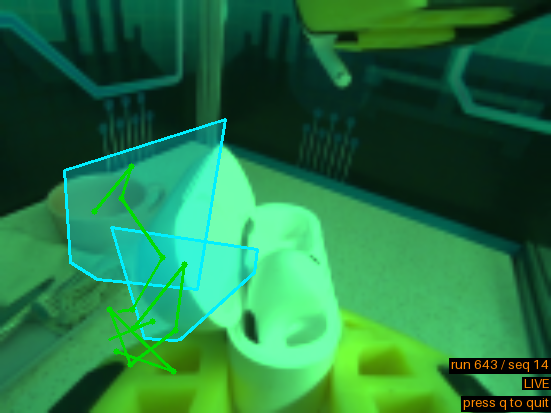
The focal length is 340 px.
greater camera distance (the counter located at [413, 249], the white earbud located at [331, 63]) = counter
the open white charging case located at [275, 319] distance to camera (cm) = 6
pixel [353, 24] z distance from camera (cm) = 10
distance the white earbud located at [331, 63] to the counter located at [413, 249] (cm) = 49
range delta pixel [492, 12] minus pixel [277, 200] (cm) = -54
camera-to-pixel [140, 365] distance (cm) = 6
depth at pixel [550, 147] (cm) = 55
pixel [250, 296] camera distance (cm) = 6
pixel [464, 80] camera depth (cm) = 57
